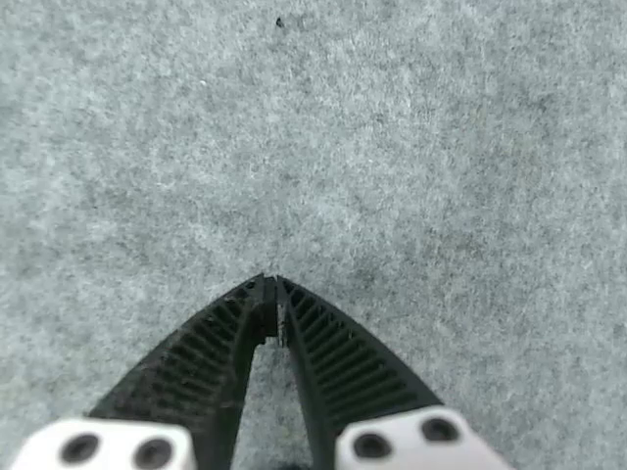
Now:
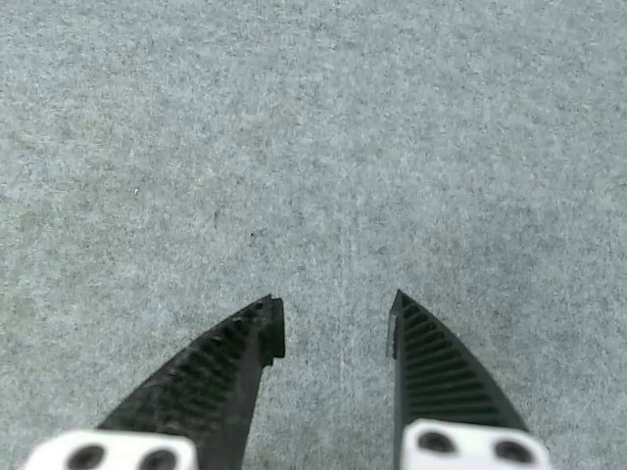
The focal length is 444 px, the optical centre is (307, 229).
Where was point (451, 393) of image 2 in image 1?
on the gripper
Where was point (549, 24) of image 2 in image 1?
out of view
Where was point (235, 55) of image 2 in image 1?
out of view
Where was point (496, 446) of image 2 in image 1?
on the gripper
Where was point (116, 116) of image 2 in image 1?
out of view
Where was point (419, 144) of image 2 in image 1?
out of view
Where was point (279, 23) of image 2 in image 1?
out of view
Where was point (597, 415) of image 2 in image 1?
out of view
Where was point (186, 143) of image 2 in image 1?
out of view
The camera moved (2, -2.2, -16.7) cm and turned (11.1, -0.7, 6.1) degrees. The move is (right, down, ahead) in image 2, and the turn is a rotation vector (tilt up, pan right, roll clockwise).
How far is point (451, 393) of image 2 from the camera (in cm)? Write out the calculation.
Match in image 1: it moves with the camera, so can't triangulate
Depth ≈ 9.3 cm
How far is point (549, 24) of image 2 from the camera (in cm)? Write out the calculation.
Match in image 1: out of view, so can't triangulate
Depth ≈ 39.7 cm
